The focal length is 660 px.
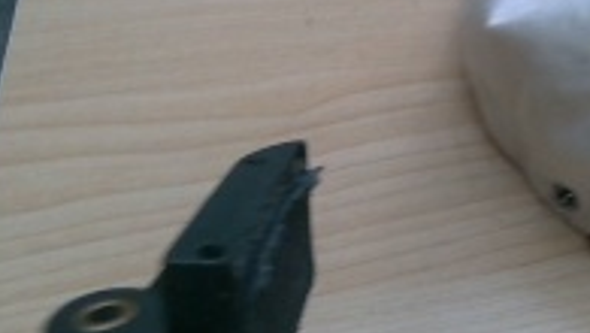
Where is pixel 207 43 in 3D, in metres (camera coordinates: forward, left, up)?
(0.245, 0.030, 0.044)

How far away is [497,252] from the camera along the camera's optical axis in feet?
0.605

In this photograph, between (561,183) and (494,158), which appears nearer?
(561,183)

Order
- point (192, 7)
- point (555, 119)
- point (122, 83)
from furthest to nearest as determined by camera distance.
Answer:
point (192, 7) > point (122, 83) > point (555, 119)

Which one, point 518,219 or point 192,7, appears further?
point 192,7

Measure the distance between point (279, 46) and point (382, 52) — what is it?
37mm

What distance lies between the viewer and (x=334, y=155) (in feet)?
0.687

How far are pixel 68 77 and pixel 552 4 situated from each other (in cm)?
16.1

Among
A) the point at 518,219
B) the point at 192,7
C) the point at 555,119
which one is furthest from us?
the point at 192,7

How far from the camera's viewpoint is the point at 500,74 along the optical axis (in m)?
0.181

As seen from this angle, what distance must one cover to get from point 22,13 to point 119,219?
0.104 m

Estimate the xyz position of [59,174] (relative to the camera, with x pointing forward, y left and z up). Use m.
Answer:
(0.214, 0.069, -0.002)

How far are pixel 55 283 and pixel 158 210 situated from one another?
3.3 cm

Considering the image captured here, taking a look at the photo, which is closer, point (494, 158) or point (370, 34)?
point (494, 158)

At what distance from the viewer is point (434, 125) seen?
214 mm

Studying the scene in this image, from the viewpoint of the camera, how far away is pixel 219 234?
78 millimetres

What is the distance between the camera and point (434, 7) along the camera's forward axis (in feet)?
0.816

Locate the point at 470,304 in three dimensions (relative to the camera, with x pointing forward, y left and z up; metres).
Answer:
(0.176, -0.048, -0.038)

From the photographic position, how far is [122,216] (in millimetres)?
202

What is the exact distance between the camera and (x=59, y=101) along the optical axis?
23.2 centimetres

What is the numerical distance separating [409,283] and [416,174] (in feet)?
0.124

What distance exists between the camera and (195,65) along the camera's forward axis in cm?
23.8

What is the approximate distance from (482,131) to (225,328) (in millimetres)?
156
